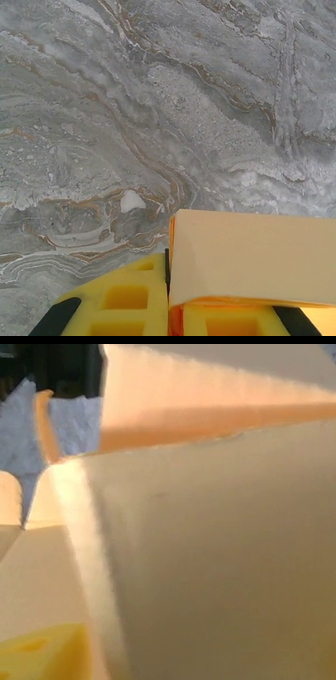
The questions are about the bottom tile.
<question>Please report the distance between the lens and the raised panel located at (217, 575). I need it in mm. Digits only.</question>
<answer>64</answer>
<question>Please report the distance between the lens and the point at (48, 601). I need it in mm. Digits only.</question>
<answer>191</answer>
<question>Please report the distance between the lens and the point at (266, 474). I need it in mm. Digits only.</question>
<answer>59</answer>
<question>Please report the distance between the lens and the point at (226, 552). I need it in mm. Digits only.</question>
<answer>62</answer>
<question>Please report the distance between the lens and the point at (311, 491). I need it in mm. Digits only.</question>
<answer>62</answer>
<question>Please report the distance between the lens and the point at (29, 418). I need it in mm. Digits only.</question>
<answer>548</answer>
